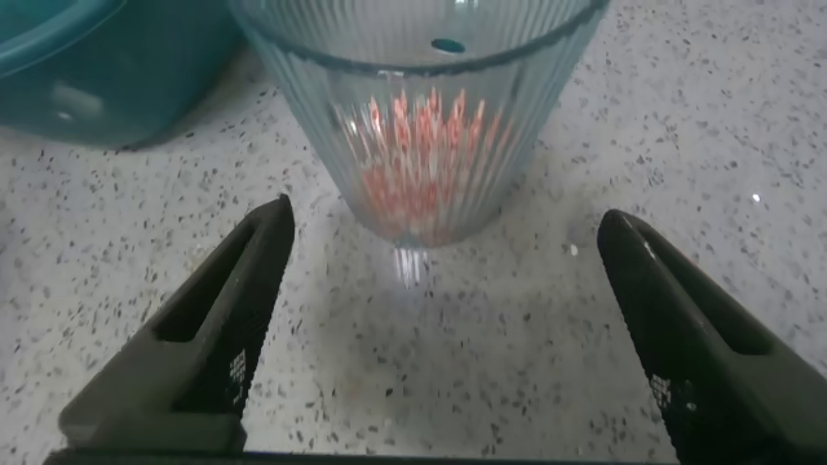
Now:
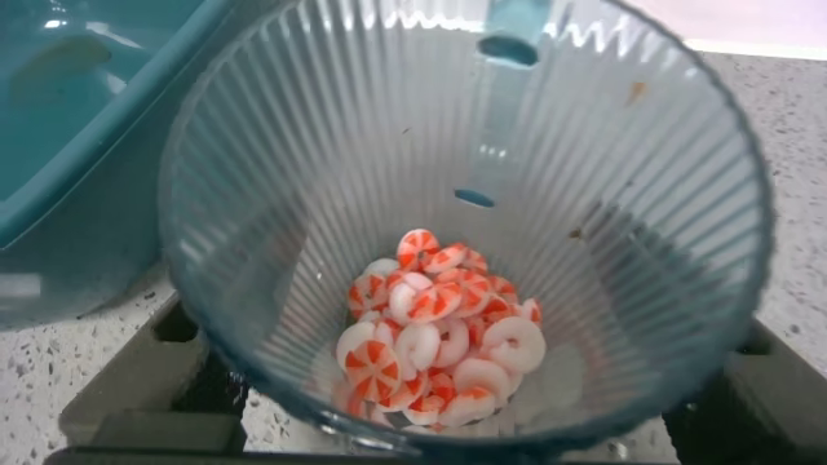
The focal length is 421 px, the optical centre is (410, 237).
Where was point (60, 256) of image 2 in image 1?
[128, 59]
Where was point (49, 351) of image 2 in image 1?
[113, 175]
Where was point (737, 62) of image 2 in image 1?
out of view
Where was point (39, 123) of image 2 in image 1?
out of view
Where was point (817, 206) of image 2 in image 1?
[776, 70]
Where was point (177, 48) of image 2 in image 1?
out of view
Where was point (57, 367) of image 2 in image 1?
[121, 186]
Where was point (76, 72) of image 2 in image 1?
out of view
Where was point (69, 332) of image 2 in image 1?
[127, 161]
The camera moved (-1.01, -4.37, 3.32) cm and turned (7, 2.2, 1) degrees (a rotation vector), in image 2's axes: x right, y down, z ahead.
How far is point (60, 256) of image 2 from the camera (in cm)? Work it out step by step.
Same point in image 1: (128, 59)
Lens distortion: small
Without the rotation = (128, 59) rotated by (-7, -2.2, -1) degrees = (114, 118)
Shift in y = 118 - 256 = -138 px
Pixels from centre = 118 - 237 = -119 px
Depth = (focal length * move down - pixels from centre * move ahead) / shift = (421 * (-4.37) - (-119) * 3.32) / (-138) = (-1839.77 - (-395.08)) / (-138) = -1444.69 / (-138) = 10.5 cm
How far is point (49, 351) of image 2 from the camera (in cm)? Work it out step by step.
Same point in image 1: (113, 175)
Lens distortion: small
Without the rotation = (113, 175) rotated by (-7, -2.2, -1) degrees = (91, 231)
Shift in y = 231 - 351 = -120 px
Pixels from centre = 231 - 237 = -6 px
Depth = (focal length * move down - pixels from centre * move ahead) / shift = (421 * (-4.37) - (-6) * 3.32) / (-120) = (-1839.77 - (-19.92)) / (-120) = -1819.85 / (-120) = 15.2 cm
